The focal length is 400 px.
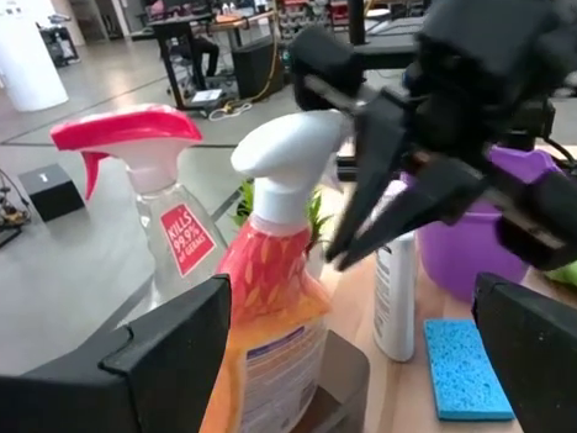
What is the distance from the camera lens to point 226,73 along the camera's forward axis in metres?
4.954

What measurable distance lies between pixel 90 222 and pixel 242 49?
2526 millimetres

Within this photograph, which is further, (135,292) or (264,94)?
(264,94)

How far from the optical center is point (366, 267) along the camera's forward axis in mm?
522

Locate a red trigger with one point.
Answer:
(93, 170)

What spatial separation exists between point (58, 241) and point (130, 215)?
17.05 inches

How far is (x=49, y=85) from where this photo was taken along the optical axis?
16.542ft

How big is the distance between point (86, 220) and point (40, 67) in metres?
3.235

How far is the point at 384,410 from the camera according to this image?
1.139 feet

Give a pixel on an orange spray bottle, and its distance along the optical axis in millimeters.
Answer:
(271, 304), 221 millimeters

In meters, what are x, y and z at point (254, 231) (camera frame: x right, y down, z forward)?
(-0.017, 0.007, 0.201)

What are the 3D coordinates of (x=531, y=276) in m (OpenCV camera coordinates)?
(0.289, 0.072, 0.450)

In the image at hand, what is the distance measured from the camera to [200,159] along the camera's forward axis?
131.26 inches

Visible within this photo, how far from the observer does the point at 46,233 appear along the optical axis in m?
2.668

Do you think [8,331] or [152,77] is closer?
[8,331]

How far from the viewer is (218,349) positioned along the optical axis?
0.097m

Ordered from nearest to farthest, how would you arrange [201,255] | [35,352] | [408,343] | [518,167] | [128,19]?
[201,255]
[408,343]
[518,167]
[35,352]
[128,19]

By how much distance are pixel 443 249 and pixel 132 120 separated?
312 mm

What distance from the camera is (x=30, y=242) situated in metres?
2.584
